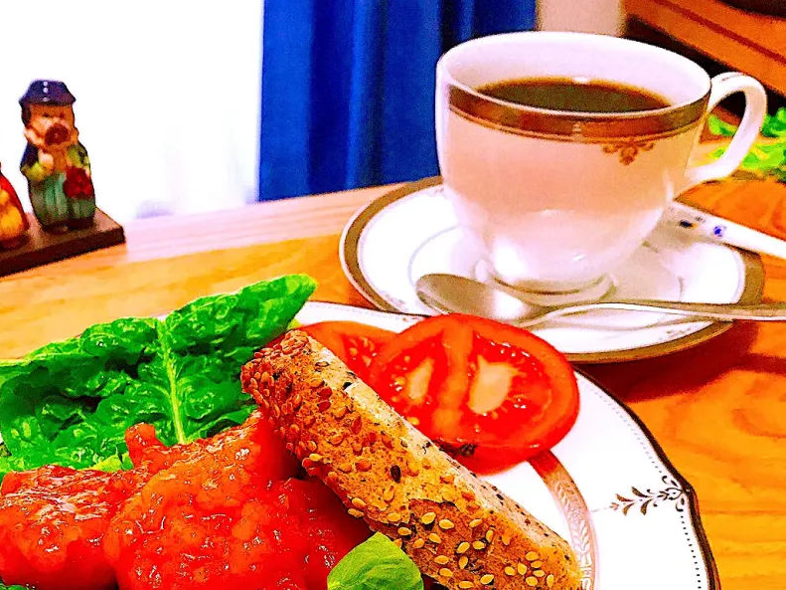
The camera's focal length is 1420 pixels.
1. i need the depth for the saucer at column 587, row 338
19.3 inches
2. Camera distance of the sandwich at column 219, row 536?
14.4 inches
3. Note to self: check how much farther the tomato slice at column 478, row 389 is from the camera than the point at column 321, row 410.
3.1 inches
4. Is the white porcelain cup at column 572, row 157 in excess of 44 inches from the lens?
nope
